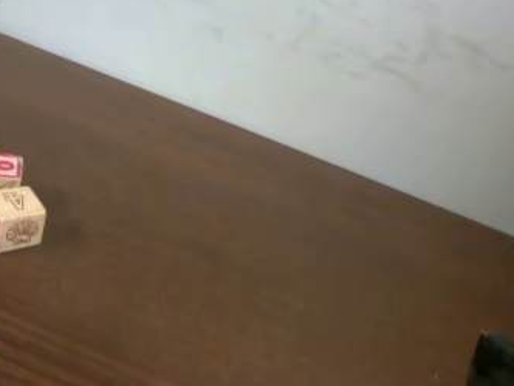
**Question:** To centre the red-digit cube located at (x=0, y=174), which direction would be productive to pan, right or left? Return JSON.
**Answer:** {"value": "left"}

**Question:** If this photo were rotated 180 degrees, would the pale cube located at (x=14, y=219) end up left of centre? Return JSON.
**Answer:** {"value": "no"}

